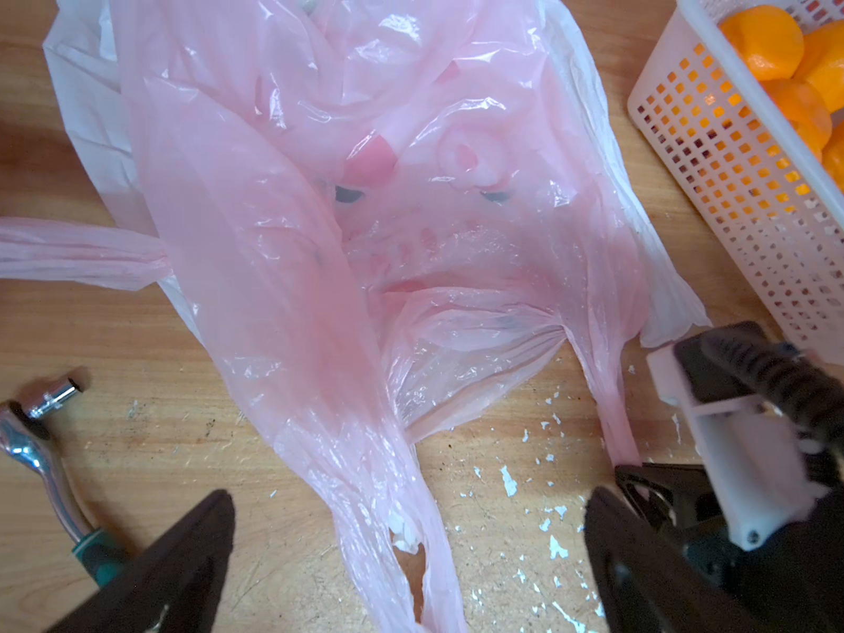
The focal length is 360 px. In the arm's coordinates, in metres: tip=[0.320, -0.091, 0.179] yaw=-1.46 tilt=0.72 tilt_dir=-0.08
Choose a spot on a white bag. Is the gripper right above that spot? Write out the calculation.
White bag: at (78, 109)
Where the gripper would land: (371, 439)
Offset right in the image ≈ -0.167 m
Offset up in the image ≈ 0.167 m
Image right, in the arm's axes = (cos(yaw), sin(yaw)) = (cos(-1.46), sin(-1.46)) = (0.111, -0.994)
Image up, in the arm's axes = (-sin(yaw), cos(yaw)) = (0.994, 0.111)
Move = offset right × image right + offset up × image up = -0.167 × (0.111, -0.994) + 0.167 × (0.994, 0.111) = (0.147, 0.185) m
New position = tip + move = (0.320, -0.091) + (0.147, 0.185) = (0.467, 0.094) m
Length of the move = √(0.147² + 0.185²) = 0.236 m
Lined up (within 0.02 m)? 0.236 ≥ 0.02, so no
